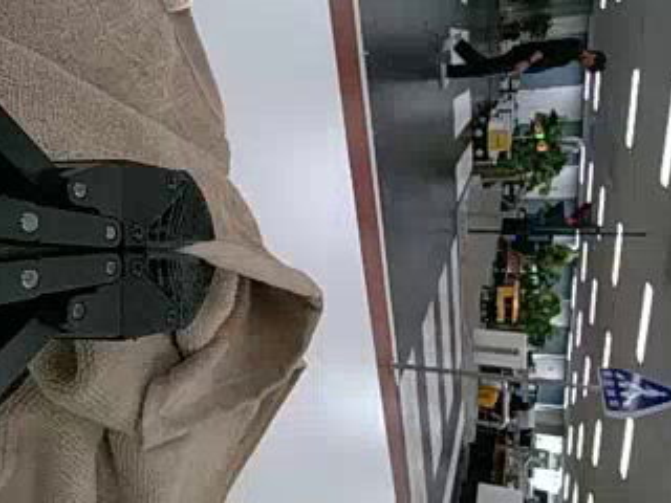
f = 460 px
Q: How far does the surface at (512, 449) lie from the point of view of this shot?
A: Looks like 9506 millimeters.
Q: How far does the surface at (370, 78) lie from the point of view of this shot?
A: Looks like 3107 millimeters.
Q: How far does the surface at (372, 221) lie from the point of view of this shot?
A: Looks like 3174 millimeters.
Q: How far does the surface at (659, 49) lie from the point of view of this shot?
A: Looks like 6023 millimeters.
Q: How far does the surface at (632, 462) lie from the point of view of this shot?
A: Looks like 6368 millimeters.
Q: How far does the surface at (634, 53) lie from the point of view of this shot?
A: Looks like 7440 millimeters.
